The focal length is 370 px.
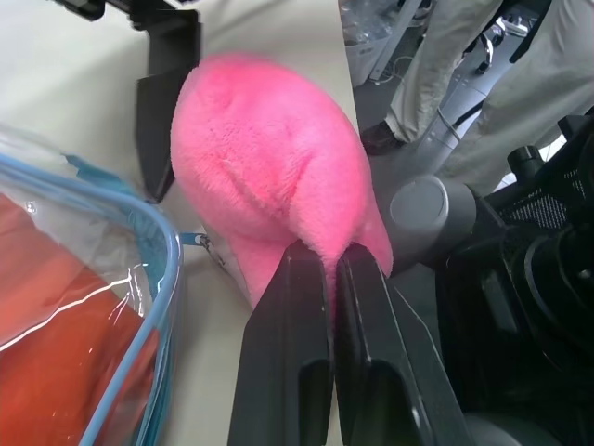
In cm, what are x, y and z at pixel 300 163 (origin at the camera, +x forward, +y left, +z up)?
(8.7, -0.1, 1.4)

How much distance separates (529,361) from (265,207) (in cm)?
27.2

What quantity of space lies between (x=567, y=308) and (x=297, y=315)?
10.41 inches

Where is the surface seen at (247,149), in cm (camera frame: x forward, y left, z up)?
(9.1, 1.2, 1.9)

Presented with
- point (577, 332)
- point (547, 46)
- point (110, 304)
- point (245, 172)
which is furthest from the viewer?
point (547, 46)

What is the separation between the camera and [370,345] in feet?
0.198

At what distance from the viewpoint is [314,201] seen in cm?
8.3

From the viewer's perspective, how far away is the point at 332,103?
99 millimetres

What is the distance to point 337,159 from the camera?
87 millimetres

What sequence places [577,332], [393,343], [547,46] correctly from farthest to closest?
[547,46] > [577,332] > [393,343]

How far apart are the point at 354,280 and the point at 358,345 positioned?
0.045ft

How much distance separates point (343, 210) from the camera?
8.4 cm

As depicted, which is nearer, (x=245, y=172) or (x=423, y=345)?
(x=423, y=345)

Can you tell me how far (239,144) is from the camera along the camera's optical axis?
9.2 cm

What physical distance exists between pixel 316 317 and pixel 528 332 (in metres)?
0.269

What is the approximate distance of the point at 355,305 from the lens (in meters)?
0.067

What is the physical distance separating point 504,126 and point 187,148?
0.928 meters

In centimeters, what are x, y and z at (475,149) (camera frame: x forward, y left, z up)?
(89.7, -43.9, 18.6)

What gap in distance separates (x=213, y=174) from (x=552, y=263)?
27.0 centimetres

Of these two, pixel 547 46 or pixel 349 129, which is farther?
pixel 547 46

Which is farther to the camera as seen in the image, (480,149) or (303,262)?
(480,149)

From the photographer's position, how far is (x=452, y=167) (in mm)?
963

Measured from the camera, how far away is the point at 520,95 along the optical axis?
795 mm
